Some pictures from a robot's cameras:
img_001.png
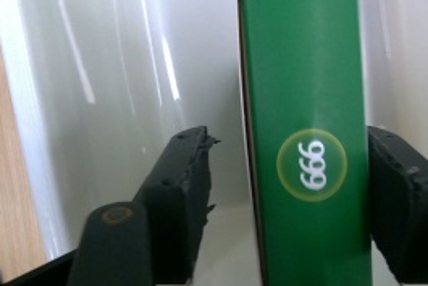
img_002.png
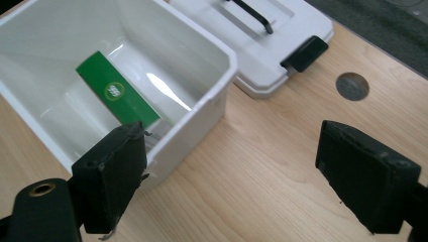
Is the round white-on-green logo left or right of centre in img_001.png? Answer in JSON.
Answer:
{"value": "right"}
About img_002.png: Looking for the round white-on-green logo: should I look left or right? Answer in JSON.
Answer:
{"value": "left"}
